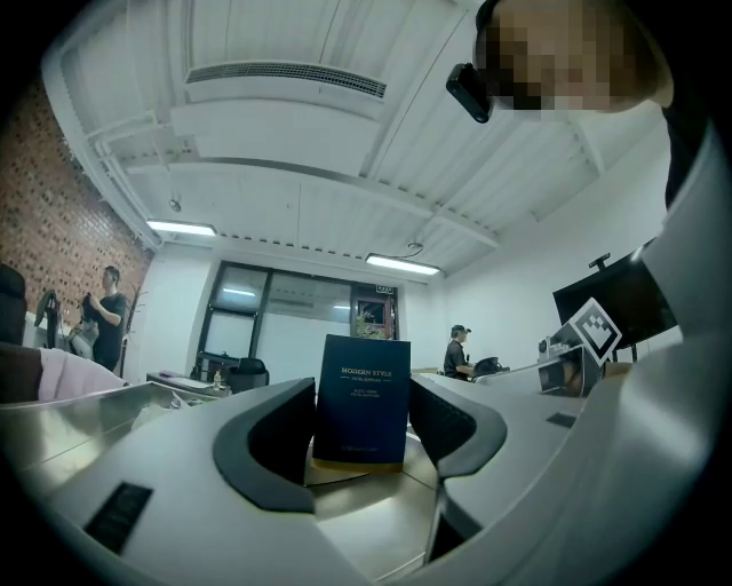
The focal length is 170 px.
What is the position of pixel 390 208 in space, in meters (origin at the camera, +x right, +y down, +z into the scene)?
(0.370, -1.106, 2.226)

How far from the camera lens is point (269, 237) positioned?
2.75 metres

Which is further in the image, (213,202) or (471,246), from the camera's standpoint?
(471,246)

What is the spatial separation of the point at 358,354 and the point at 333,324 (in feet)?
10.71

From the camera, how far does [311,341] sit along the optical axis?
2.99m

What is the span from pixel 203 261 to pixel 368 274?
316.7 centimetres

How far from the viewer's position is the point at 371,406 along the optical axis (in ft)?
0.32

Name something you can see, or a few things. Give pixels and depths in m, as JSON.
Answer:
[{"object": "dark blue book", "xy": [363, 395], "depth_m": 0.100}]

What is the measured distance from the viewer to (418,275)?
13.146 ft

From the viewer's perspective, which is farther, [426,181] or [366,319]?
[366,319]

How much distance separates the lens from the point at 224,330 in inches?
97.02

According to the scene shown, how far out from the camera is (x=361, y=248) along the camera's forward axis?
315.8 cm

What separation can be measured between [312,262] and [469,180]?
9.128 ft

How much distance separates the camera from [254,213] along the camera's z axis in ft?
7.22

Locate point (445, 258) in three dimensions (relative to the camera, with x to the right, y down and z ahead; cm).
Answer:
(169.6, -65.2, 335.2)

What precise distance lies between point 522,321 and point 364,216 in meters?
2.90

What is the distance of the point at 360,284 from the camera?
378.5 centimetres

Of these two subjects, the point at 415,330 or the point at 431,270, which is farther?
the point at 415,330
